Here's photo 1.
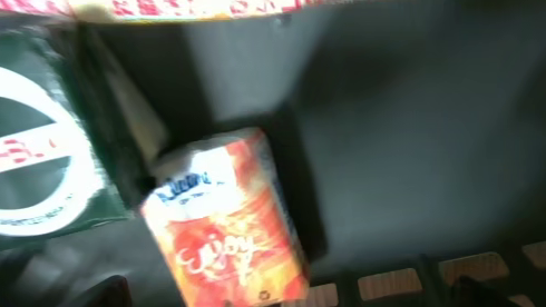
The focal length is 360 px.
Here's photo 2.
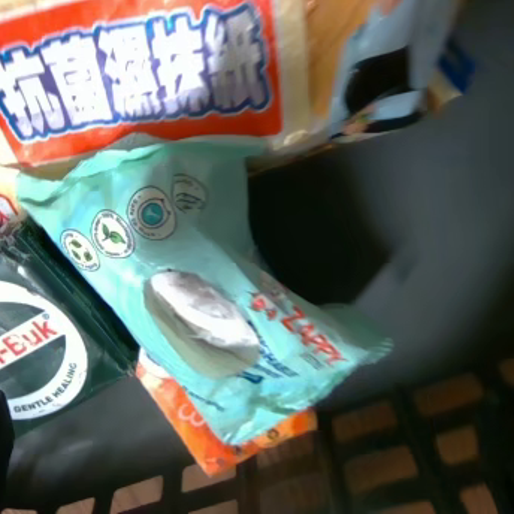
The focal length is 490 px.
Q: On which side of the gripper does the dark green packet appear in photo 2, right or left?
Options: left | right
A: left
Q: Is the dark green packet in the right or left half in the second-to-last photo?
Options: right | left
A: left
